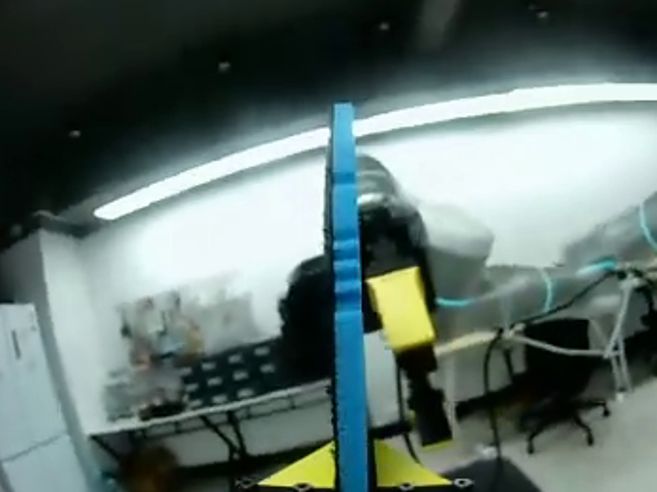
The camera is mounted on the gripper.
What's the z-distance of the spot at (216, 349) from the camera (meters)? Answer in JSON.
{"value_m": 2.869}
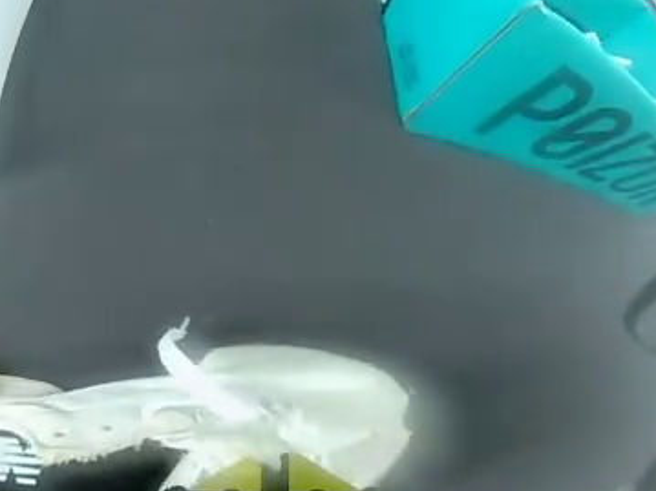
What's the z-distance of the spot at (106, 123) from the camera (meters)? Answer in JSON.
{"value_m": 0.222}
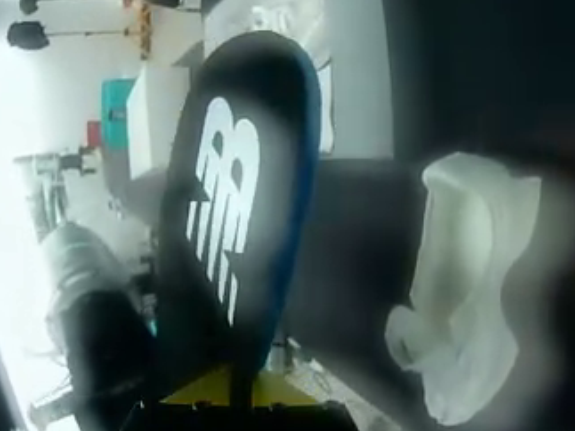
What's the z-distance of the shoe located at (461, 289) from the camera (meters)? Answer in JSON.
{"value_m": 0.277}
